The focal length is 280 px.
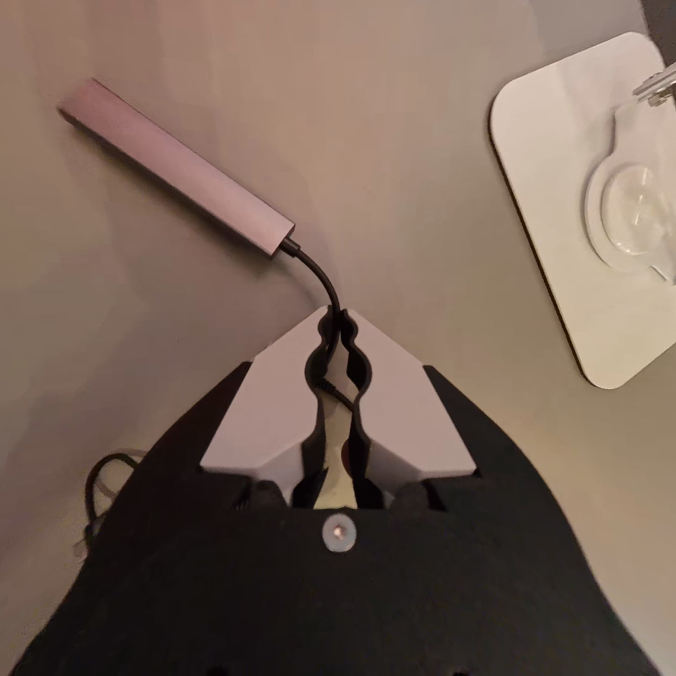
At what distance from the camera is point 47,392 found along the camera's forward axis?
0.128 meters

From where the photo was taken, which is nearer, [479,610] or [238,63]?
[479,610]

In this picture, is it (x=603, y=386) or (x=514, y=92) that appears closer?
(x=514, y=92)

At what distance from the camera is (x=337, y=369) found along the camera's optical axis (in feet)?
0.535

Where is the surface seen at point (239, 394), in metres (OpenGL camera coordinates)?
(-0.029, -0.017, -0.082)

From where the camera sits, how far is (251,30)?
145 mm

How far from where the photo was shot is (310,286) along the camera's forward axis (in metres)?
0.158

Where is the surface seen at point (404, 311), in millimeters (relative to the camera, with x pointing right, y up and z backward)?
(40, 16, -173)

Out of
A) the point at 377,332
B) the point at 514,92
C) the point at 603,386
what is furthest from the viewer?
the point at 603,386

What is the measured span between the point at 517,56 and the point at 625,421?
0.275 meters

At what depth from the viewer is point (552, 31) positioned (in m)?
0.192

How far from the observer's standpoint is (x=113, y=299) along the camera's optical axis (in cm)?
13.4

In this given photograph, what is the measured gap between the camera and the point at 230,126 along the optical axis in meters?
0.144

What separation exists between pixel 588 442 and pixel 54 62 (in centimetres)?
38.2

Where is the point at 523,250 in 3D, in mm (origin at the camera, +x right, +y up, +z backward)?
(126, 59, -193)

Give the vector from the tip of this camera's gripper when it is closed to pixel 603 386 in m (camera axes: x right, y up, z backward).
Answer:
(0.198, -0.050, -0.059)

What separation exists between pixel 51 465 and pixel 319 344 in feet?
0.456

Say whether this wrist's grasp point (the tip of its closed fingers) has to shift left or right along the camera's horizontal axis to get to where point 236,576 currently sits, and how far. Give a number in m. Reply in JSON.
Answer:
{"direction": "left", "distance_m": 0.016}

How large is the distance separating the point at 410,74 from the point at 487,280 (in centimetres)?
13.2

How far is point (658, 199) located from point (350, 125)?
0.769ft

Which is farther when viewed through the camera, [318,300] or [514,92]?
[514,92]

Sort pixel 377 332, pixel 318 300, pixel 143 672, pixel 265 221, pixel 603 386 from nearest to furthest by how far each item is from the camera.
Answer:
pixel 143 672, pixel 377 332, pixel 265 221, pixel 318 300, pixel 603 386

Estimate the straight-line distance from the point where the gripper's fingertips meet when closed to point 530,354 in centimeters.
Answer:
14.4

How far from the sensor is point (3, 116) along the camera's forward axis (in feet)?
0.396

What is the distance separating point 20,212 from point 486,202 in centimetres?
24.5

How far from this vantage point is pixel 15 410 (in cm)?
12.6

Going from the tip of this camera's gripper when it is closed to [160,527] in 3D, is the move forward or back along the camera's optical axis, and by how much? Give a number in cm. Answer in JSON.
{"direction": "back", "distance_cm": 9.9}
